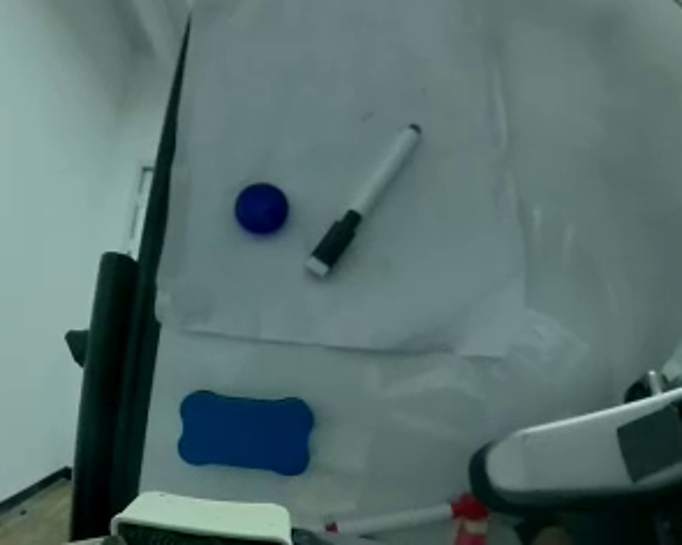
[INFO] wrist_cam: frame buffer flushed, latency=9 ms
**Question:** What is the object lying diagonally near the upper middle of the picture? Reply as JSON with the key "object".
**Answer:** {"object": "marker"}

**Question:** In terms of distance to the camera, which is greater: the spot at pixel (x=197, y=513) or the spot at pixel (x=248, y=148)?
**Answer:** the spot at pixel (x=248, y=148)

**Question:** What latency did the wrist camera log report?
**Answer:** The log reported a latency of 9 ms.

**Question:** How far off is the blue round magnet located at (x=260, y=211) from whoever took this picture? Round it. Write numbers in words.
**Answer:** nineteen centimetres

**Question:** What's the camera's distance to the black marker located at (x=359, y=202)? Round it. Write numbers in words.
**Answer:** twenty-one centimetres

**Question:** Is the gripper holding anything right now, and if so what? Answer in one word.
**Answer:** Nothing

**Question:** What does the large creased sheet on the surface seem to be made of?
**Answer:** It seems to be made of paper.

